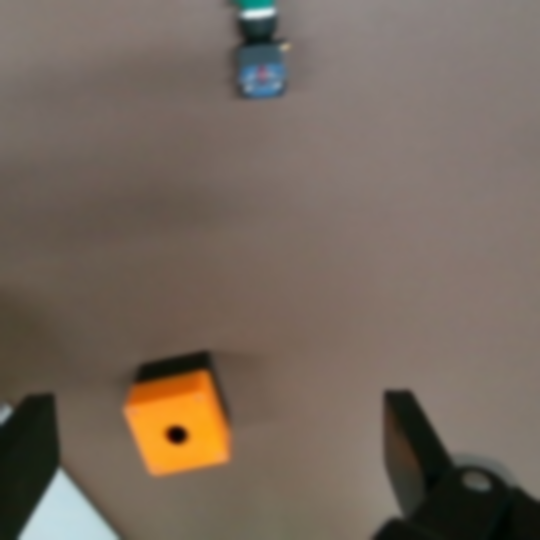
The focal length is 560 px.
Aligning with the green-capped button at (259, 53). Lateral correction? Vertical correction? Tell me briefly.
Roughly 0.6 in to the right and 5.5 in up.

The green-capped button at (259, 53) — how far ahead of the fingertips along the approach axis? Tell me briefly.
10.7 in ahead.

